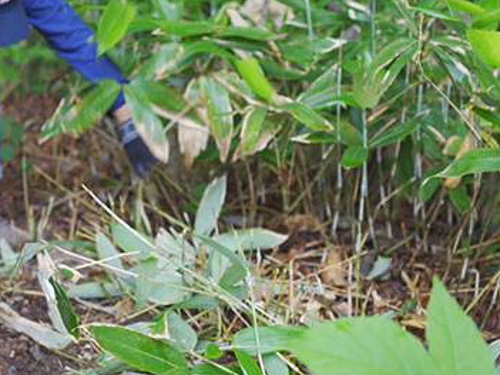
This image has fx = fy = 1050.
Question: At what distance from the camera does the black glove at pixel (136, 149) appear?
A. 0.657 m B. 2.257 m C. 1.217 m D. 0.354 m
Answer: B

